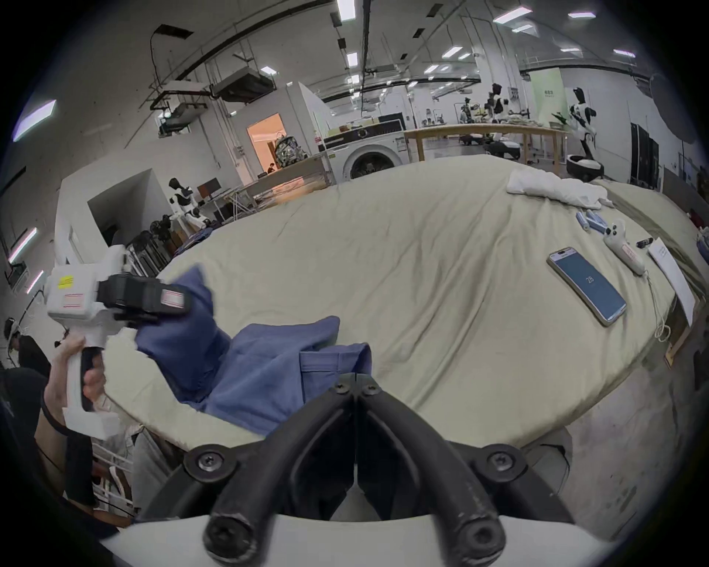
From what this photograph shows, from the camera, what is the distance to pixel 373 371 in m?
0.222

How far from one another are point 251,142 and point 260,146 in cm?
36.2

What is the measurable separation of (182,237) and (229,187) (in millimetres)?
2243

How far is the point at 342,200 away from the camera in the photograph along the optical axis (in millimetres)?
721

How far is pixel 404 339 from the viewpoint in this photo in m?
0.244

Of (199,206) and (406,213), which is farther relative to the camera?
(199,206)

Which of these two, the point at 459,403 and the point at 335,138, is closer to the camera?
the point at 459,403

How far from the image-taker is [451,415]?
0.524ft

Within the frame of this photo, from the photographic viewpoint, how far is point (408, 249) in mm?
376

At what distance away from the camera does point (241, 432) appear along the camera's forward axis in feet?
0.618

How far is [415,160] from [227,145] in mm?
5952

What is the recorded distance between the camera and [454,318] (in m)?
0.241

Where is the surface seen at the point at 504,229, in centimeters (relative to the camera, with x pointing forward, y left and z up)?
(32.9, -28.8, 10.3)

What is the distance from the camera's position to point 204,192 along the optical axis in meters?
4.181

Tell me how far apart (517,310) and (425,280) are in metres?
0.140

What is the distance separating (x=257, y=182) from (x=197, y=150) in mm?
5325

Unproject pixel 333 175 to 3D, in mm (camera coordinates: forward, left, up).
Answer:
(1487, 162, 841)

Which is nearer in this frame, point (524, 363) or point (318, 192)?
point (524, 363)

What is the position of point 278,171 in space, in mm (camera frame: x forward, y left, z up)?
(1489, 617, 912)

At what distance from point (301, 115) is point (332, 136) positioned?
526.9cm

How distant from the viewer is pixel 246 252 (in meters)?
0.612

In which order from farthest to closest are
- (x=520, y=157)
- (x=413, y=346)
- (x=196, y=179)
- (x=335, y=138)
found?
(x=196, y=179), (x=520, y=157), (x=335, y=138), (x=413, y=346)

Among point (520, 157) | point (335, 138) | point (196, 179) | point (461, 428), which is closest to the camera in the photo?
point (461, 428)
